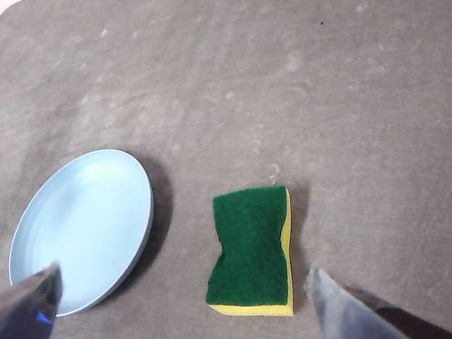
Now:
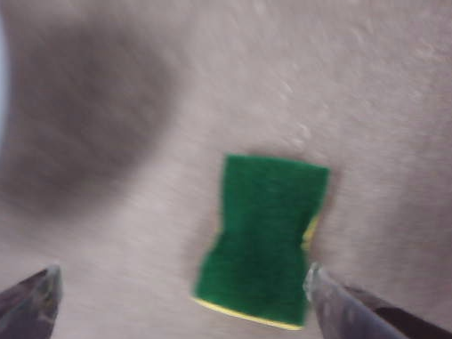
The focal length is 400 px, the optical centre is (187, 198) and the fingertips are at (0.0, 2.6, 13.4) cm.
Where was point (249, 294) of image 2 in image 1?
[242, 289]
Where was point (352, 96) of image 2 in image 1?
[305, 133]
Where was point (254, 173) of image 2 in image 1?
[232, 204]
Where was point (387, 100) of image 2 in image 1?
[332, 128]
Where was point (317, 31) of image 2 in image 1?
[271, 98]
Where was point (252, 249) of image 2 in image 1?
[240, 257]
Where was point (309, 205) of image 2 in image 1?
[274, 214]
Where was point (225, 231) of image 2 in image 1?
[222, 251]
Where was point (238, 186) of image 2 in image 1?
[223, 216]
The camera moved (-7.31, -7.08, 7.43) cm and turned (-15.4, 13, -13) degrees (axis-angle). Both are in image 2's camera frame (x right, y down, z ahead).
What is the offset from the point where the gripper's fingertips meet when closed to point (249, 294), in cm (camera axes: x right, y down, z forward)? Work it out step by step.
Same point in image 1: (242, 289)
Lens distortion: small
Corrected for the turn = (242, 289) rotated by (15.4, -13, 13) degrees = (142, 180)
Parallax in y = 180 - 294 = -114 px
Pixels from centre = 180 - 198 = -18 px
Depth = (focal length * move down - pixels from centre * move ahead) / parallax = (400 * (-7.08) - (-18) * 7.43) / (-114) = (-2832 - (-133.74)) / (-114) = -2698.26 / (-114) = 23.7 cm
Right of the camera = (x - centre x) * depth / focal length = (249 - 187) * 23.7 / 400 = 3.7 cm
Down from the camera = (y - centre y) * depth / focal length = (294 - 198) * 23.7 / 400 = 5.7 cm
From the fingertips = (right, down, depth) - fingertips = (3.7, 5.7, 23.7) - (0.0, 2.6, 13.4) = (3.7, 3.1, 10.3) cm
Would the fingertips close on that exact spot? no
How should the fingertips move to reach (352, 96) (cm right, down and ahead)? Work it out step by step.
Same point in image 1: (305, 133)
Lens distortion: small
Corrected for the turn = (305, 133) rotated by (15.4, -13, 13) degrees = (241, 41)
Parallax in x = 241 - 352 = -111 px
Pixels from centre = 241 - 187 = 54 px
Depth = (focal length * move right - pixels from centre * move ahead) / parallax = (400 * (-7.31) - 54 * 7.43) / (-111) = (-2924 - 401.22) / (-111) = -3325.22 / (-111) = 30.0 cm
Right of the camera ≈ 12.2 cm
Down from the camera ≈ -7.5 cm
From the fingertips = (right, down, depth) - fingertips = (12.2, -7.5, 30.0) - (0.0, 2.6, 13.4) = (12.2, -10.1, 16.6) cm
Would the fingertips close on that exact spot? no
